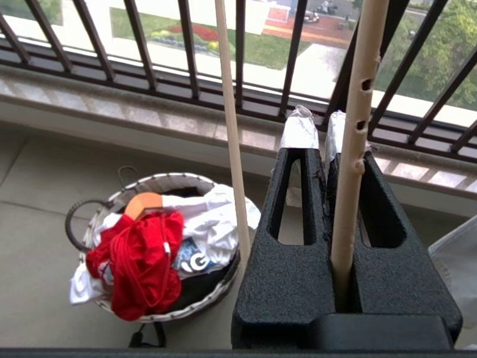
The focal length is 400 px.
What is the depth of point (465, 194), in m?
1.13
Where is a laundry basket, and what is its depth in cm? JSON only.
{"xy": [170, 182], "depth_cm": 101.3}
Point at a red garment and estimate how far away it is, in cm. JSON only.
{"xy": [148, 285], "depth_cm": 81.6}
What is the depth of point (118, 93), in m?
1.16
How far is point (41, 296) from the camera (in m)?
1.15
